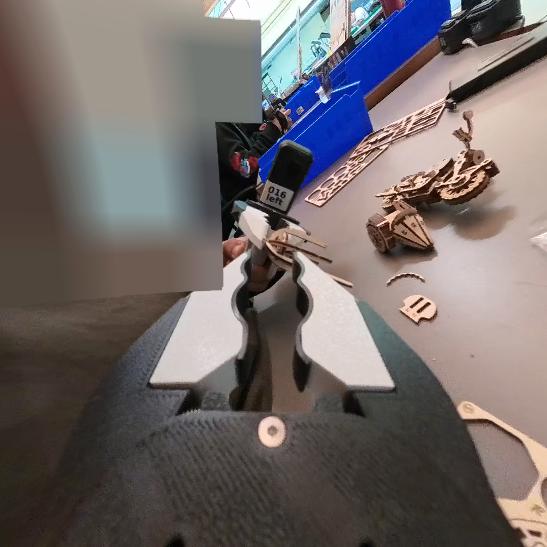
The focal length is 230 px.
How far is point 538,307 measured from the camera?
14.6 centimetres

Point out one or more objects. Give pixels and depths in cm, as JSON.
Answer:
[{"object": "partly built wooden motorcycle", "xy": [444, 183], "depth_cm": 22.4}, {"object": "curved toothed strip", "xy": [414, 275], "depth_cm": 21.8}, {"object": "grey table", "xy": [473, 340], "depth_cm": 15.6}, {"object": "wheel-and-cone sub-assembly", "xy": [396, 232], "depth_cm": 23.2}]

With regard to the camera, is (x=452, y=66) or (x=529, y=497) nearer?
(x=529, y=497)

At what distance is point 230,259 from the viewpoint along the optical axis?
0.28m

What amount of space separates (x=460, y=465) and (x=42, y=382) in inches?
8.79

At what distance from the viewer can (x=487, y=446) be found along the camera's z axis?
0.400ft

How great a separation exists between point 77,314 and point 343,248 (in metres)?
0.29

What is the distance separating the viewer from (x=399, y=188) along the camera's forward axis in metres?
0.27

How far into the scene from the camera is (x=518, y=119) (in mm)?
262

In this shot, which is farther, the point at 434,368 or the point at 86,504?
the point at 434,368

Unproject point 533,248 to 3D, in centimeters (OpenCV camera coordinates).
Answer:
(19.1, -1.8, 16.8)

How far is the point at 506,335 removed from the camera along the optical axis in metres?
0.15

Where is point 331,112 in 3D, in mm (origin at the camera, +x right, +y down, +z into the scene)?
(126, -350, 497)

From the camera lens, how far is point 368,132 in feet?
1.76

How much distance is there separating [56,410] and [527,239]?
0.35m

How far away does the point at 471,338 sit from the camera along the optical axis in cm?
15.7

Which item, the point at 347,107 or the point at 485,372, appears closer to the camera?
the point at 485,372

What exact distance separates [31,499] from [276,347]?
0.20 meters
